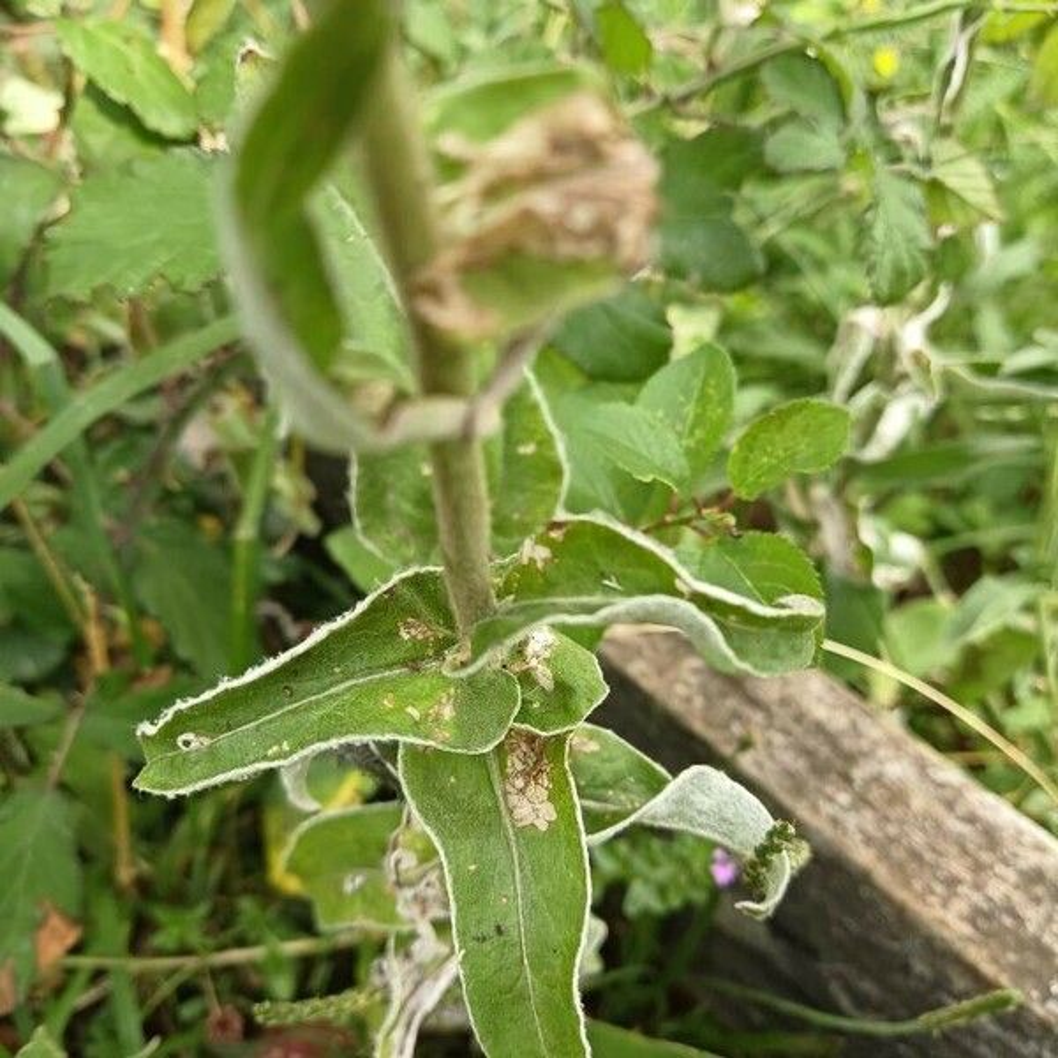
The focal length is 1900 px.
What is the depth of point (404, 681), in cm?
39.0
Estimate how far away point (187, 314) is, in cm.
63.5
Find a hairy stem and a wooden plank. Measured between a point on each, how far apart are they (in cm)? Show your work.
Hairy stem: at (434, 348), depth ≈ 30.0 cm
Wooden plank: at (871, 841), depth ≈ 50.4 cm
Gap across the image ≈ 15.4 cm
Depth gap = 50.4 − 30.0 = 20.4 cm
Straight-line distance = √(gap across the image² + depth gap²) = √(15.4² + 20.4²) = 25.6 cm
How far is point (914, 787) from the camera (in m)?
0.518
